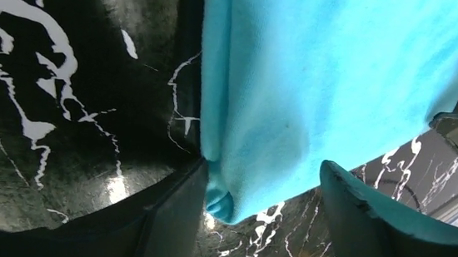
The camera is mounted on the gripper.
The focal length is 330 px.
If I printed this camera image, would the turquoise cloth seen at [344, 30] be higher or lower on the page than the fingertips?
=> higher
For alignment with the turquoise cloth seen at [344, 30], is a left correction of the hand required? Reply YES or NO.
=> NO
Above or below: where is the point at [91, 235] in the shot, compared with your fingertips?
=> below
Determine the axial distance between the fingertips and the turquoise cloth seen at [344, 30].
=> 32 millimeters
